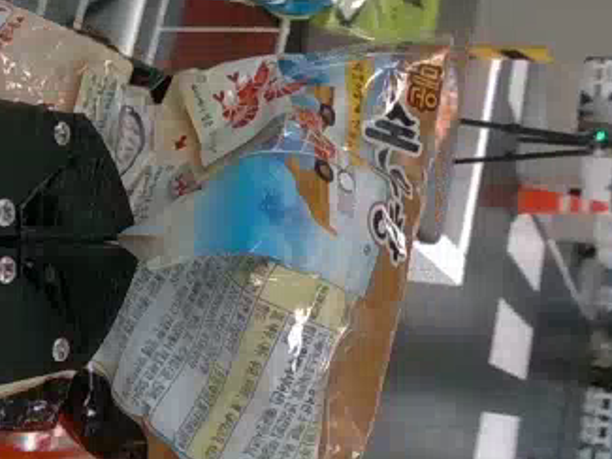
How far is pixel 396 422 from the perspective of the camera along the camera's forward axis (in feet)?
12.569

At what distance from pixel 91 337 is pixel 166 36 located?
27.5 cm

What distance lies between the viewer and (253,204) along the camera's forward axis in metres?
0.159

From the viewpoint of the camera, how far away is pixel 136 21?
40.5cm

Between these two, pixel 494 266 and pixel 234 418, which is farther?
pixel 494 266

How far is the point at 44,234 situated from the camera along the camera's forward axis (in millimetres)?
147

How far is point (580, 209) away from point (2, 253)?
5772 millimetres

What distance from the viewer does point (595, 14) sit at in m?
1.900

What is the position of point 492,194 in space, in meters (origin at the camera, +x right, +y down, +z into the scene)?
(1.260, -0.235, 4.919)

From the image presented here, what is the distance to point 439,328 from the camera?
4.246 meters

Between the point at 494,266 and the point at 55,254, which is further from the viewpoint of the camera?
the point at 494,266

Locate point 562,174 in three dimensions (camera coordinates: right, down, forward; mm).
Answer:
(1970, -429, 5551)

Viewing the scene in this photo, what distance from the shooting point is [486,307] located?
198.73 inches

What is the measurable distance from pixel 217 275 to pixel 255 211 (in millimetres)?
17

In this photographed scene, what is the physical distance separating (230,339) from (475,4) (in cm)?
158.8

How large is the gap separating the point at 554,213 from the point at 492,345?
115.5 cm

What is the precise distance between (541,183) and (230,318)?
5.721 metres

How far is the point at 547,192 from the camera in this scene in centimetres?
554.2

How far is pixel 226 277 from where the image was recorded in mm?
163

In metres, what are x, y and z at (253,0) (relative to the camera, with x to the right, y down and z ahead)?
(-0.023, -0.102, 0.334)
